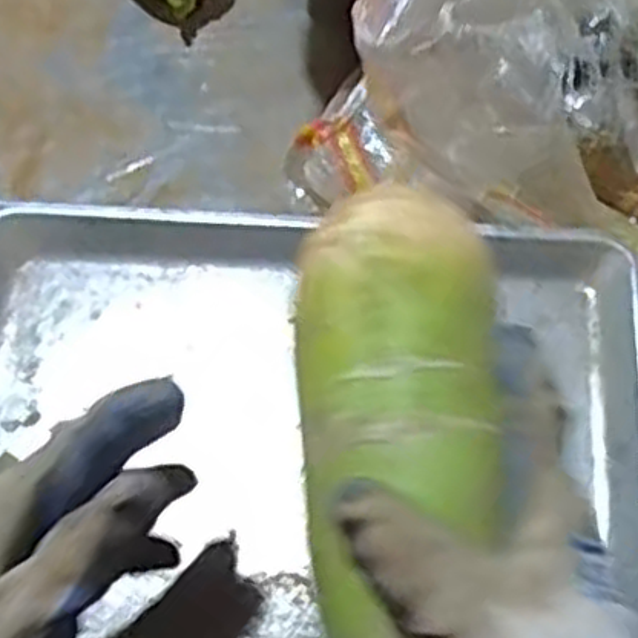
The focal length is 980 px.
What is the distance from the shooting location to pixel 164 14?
2.564 feet

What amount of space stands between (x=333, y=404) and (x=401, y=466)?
0.038 meters

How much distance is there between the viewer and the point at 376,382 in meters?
0.345

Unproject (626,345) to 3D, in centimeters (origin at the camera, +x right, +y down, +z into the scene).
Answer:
(14.9, 1.3, 46.4)

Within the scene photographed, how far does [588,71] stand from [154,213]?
249 millimetres

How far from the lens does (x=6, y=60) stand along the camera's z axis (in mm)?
787

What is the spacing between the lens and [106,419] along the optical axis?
0.342 metres

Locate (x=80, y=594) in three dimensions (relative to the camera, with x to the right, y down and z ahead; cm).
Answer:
(-7.3, 8.5, 30.6)

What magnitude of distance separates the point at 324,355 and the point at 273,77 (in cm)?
43.7

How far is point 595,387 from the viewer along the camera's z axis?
461 mm

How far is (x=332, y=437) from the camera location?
348 millimetres

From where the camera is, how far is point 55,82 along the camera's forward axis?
30.02 inches

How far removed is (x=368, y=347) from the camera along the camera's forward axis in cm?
35.5

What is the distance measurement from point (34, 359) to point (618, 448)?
0.282 m

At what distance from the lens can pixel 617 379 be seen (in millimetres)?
458

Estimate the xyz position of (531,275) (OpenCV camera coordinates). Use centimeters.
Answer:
(10.9, -2.2, 50.0)
